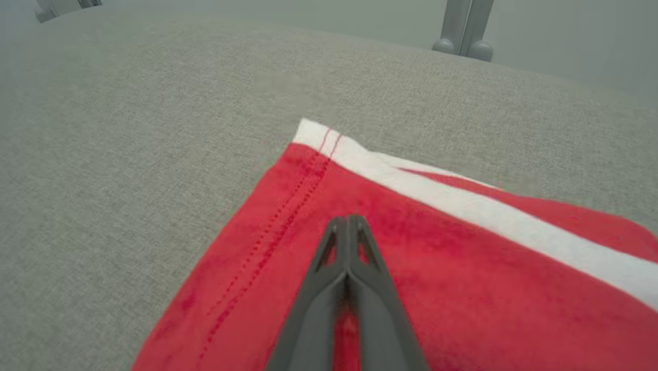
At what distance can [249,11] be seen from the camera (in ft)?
2.318

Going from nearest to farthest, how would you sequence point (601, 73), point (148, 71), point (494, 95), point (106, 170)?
point (106, 170), point (494, 95), point (148, 71), point (601, 73)

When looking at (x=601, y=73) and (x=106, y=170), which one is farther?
(x=601, y=73)

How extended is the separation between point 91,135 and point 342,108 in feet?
0.593

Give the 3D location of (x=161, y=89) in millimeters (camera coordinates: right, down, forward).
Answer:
(-136, -78, 260)

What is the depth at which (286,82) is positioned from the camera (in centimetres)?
25.7

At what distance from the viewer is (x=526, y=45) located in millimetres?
528

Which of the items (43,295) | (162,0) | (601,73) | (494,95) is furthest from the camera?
(162,0)

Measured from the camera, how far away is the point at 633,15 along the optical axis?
431mm

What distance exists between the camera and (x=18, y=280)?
15.9 centimetres

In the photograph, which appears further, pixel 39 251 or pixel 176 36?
pixel 176 36

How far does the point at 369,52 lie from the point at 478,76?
0.324 feet

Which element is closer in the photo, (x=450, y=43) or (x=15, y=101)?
(x=15, y=101)

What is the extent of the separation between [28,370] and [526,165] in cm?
27.3

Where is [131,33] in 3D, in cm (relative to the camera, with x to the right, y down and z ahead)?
(-21.5, -16.5, 34.7)

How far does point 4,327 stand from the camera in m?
0.144

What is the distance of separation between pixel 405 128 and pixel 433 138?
20 mm

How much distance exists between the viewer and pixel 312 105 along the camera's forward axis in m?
0.233

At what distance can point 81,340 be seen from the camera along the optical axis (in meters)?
0.137

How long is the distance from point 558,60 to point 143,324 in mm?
659

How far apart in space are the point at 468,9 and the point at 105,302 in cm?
61.8

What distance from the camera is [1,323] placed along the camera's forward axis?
14.5 cm

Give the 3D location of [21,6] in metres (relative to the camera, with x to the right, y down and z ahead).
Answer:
(-0.796, -0.466, 0.800)
